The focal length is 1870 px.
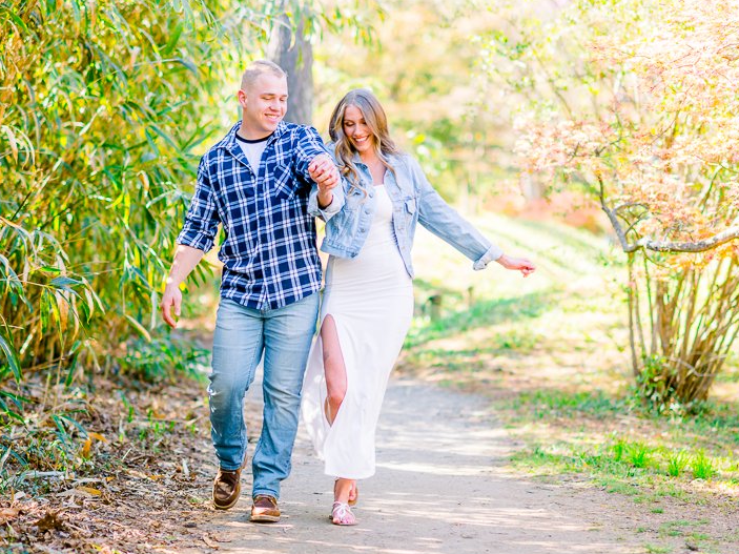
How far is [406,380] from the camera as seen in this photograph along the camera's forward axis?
16633mm

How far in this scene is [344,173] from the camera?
24.4ft

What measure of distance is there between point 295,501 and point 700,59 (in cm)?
261

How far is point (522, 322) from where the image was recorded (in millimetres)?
20066

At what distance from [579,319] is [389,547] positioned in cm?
1292

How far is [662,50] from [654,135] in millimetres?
1845

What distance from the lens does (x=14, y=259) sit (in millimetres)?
10032

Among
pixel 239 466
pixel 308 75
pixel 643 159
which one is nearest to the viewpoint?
pixel 239 466

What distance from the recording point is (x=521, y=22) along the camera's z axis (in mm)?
13078

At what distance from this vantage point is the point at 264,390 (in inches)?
295

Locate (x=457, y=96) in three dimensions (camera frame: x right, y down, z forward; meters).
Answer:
(1.77, -3.62, 37.47)

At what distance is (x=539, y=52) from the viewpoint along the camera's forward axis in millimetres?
12737

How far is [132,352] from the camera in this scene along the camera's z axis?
13999 millimetres

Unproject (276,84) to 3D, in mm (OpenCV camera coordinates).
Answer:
(-358, -744, 7240)

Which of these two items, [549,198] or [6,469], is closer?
[6,469]

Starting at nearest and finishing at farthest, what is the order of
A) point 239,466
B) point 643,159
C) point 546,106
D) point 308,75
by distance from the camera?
1. point 239,466
2. point 643,159
3. point 546,106
4. point 308,75

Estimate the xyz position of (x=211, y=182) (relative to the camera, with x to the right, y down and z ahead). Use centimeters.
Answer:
(-63, -38, 749)

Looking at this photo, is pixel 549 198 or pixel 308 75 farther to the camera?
pixel 308 75

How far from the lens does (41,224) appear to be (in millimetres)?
10101

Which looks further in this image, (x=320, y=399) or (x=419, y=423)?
(x=419, y=423)

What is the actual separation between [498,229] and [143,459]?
86.1 feet

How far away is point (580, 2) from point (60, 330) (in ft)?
17.4

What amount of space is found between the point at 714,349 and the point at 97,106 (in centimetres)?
465
